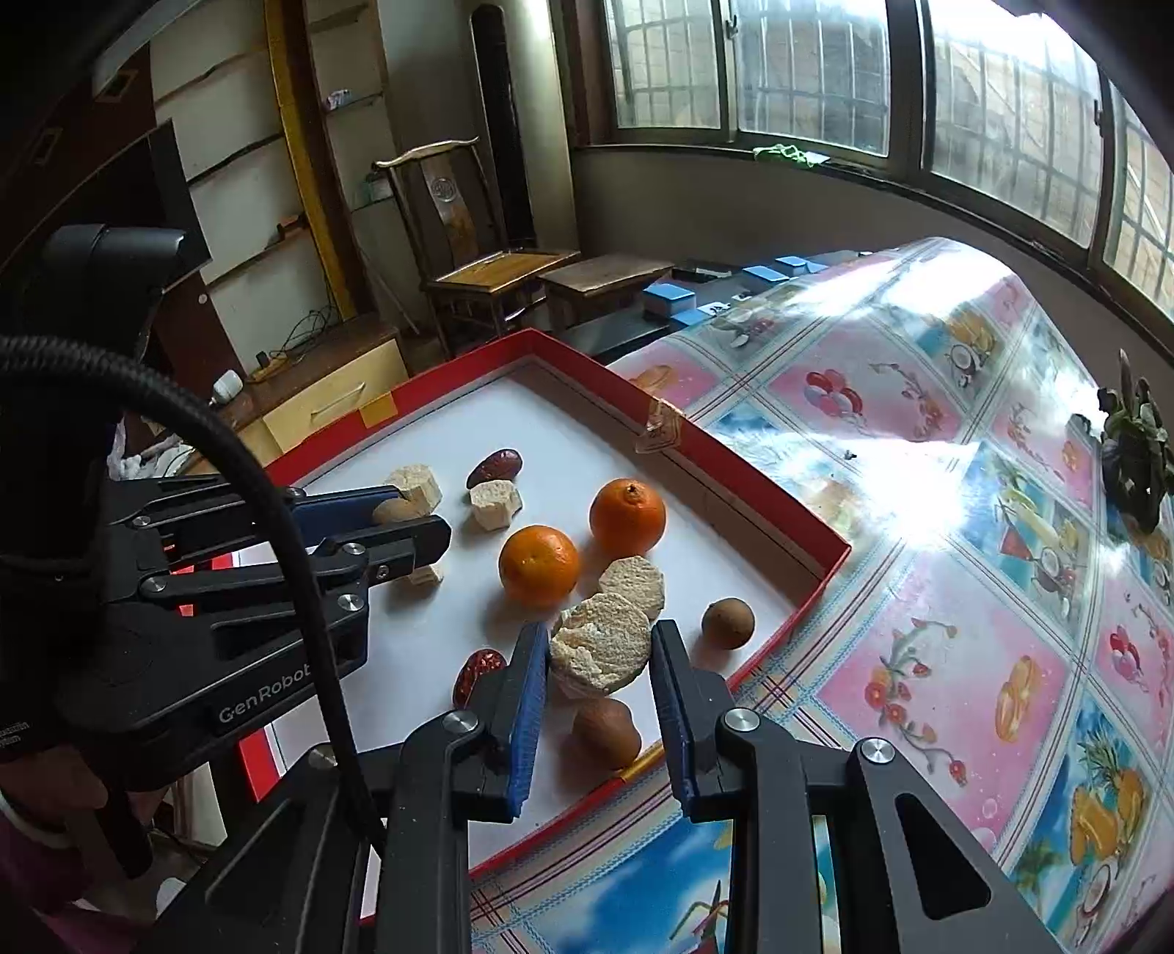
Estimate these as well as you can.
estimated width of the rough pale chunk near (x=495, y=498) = 2.4 cm
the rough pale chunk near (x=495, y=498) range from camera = 21.5 cm
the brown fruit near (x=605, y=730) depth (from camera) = 14.1 cm
